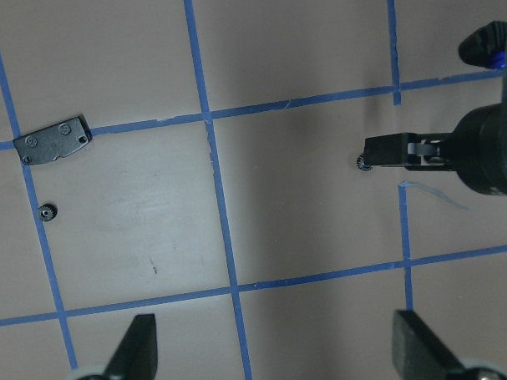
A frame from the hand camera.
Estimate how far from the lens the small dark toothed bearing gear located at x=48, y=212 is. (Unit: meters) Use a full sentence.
In camera coordinates, the small dark toothed bearing gear located at x=48, y=212 has a depth of 0.498 m.
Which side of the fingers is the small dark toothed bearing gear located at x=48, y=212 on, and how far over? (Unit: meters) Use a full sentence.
Laterally, the small dark toothed bearing gear located at x=48, y=212 lies away from the gripper tips by 0.265 m to the left.
